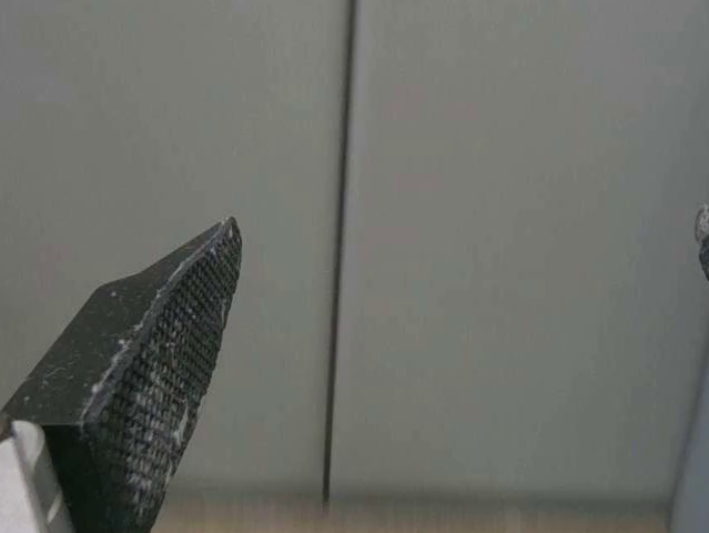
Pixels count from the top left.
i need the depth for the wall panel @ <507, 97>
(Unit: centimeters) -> I'd say 40 centimeters.
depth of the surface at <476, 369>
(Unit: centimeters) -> Around 50 centimeters.
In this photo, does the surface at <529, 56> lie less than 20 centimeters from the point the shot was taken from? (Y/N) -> N
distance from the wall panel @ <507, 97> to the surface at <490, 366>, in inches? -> About 8 inches apart.
